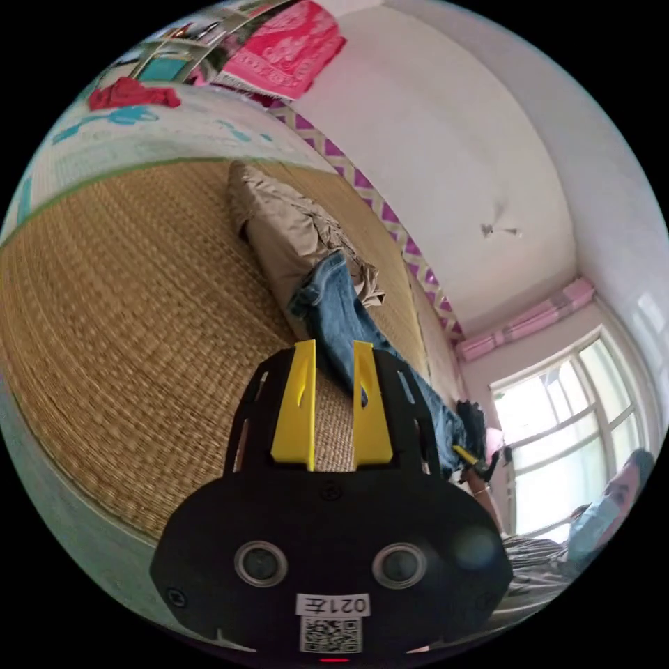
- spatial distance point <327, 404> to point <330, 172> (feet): 7
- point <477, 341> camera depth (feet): 8
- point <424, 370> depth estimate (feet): 3
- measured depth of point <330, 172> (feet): 5
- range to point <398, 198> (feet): 6
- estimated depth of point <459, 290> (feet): 8
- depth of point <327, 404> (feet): 1
